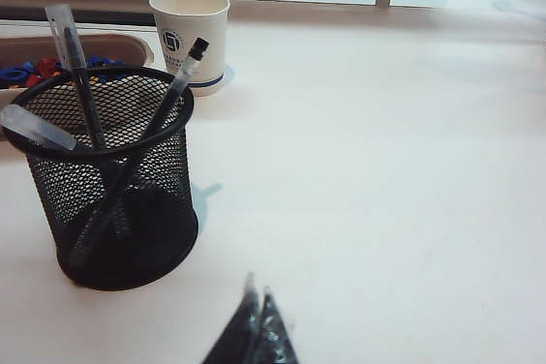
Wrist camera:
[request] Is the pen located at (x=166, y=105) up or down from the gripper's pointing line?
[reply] Down
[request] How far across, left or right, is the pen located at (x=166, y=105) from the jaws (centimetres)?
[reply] Left: 6.6 centimetres
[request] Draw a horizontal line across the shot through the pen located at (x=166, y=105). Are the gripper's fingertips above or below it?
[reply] Below
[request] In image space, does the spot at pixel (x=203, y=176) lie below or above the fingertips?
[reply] Above
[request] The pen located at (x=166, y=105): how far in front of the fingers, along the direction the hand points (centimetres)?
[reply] Approximately 14.6 centimetres
